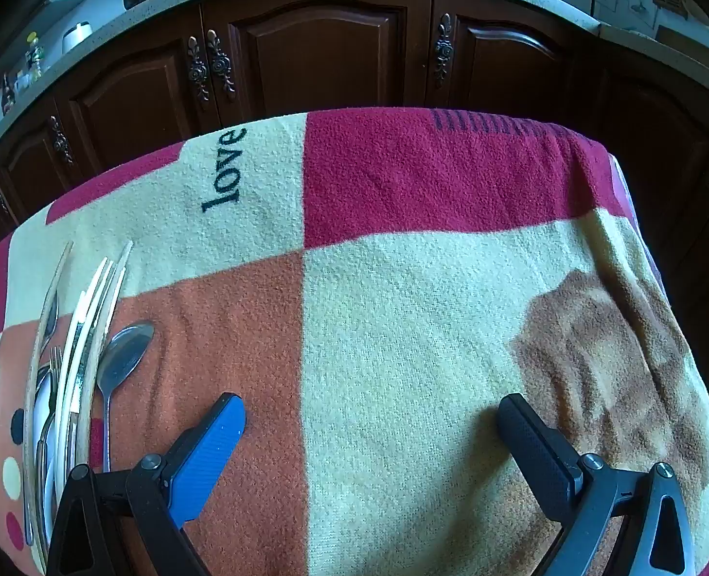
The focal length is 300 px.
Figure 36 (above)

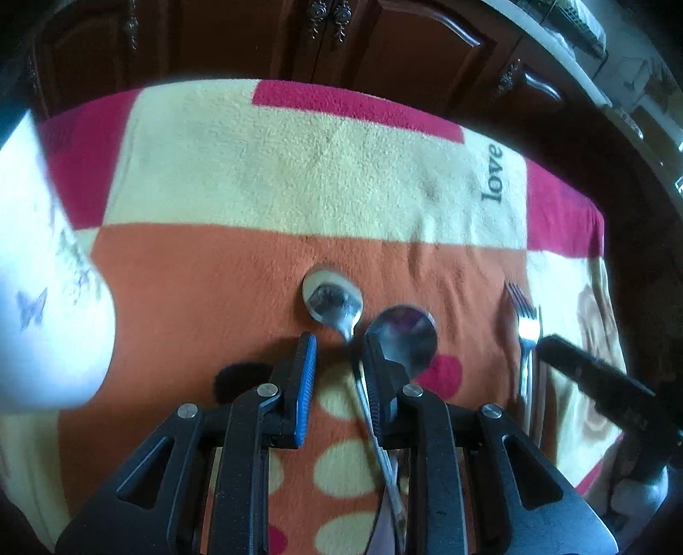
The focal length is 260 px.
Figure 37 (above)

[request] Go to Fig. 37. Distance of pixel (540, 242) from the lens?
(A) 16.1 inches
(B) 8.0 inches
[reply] B
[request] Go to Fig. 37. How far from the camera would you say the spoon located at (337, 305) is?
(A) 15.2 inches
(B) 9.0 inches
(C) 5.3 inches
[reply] C
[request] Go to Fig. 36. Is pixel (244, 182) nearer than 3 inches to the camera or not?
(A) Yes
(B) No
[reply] B
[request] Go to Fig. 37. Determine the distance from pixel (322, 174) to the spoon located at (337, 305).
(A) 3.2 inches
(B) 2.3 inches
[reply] A
